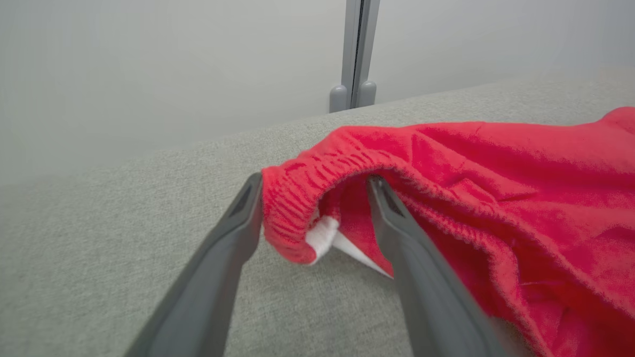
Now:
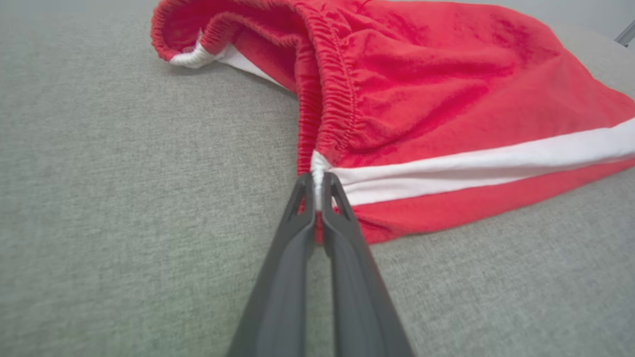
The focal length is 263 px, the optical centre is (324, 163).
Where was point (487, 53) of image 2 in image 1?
[613, 214]
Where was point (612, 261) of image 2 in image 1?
out of view
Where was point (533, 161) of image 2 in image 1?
out of view
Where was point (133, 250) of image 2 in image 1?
out of view
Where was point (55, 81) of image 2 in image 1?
[132, 298]
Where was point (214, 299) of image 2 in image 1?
out of view
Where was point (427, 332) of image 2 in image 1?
out of view
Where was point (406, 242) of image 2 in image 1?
out of view
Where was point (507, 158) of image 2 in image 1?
out of view
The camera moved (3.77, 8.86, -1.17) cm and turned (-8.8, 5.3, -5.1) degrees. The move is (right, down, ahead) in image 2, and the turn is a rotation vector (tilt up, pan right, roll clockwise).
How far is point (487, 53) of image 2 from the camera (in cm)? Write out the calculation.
In image 1: (613, 214)
Lens distortion: too large to triangulate
Depth ≈ 16.3 cm
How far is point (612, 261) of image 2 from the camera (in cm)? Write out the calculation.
In image 1: out of view, so can't triangulate
Depth ≈ 12.4 cm
